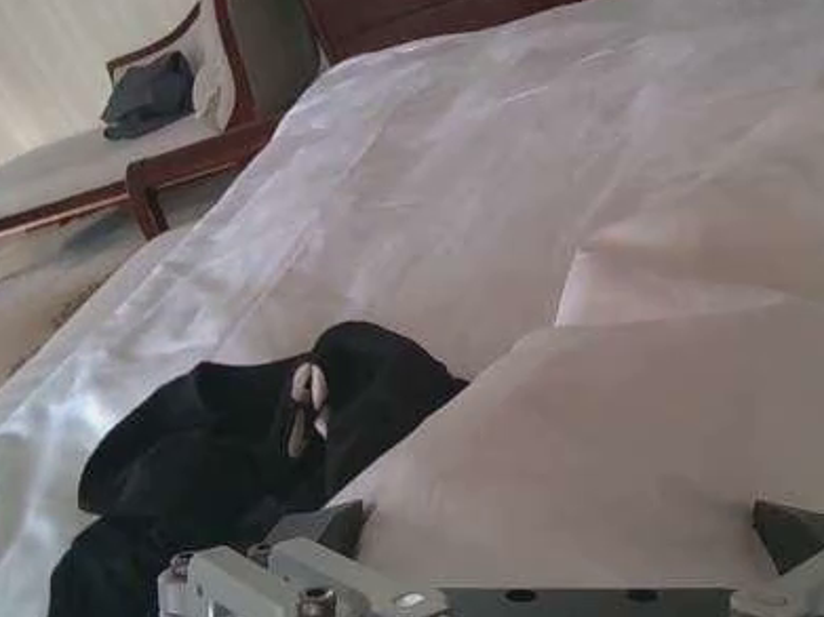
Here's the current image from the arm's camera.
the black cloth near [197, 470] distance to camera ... 1.7 ft.
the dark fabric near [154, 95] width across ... 0.8 ft.
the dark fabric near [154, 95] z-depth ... 10.8 ft.
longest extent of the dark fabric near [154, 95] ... 1.4 ft.
